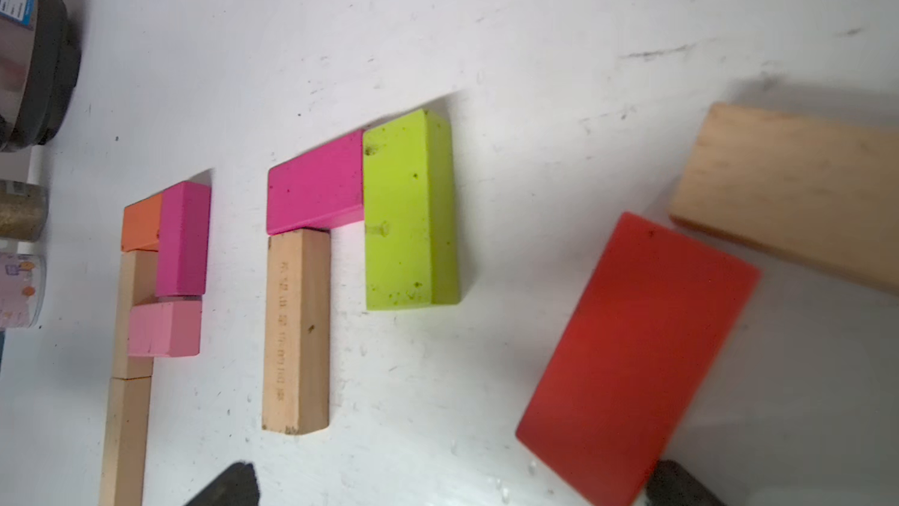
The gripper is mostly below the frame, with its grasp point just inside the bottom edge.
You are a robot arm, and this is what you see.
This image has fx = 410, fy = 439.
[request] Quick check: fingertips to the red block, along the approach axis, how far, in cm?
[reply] 0.9 cm
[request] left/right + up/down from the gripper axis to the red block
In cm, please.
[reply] right by 4.0 cm, then up by 2.7 cm
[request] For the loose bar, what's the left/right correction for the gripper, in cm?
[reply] right by 7.2 cm
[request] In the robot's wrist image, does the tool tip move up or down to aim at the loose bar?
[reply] up
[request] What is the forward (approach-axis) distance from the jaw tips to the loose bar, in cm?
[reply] 0.7 cm
